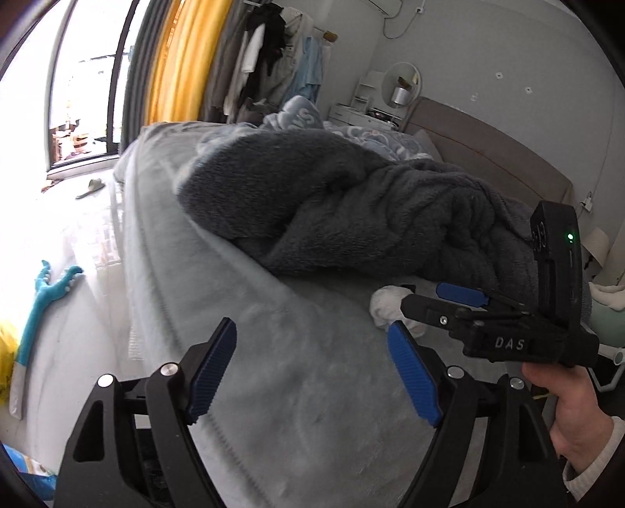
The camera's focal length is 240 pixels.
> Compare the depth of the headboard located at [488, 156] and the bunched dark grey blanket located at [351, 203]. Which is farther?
The headboard.
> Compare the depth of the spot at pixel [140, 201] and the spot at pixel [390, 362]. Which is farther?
The spot at pixel [140, 201].
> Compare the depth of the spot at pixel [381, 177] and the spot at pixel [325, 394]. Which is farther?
The spot at pixel [381, 177].
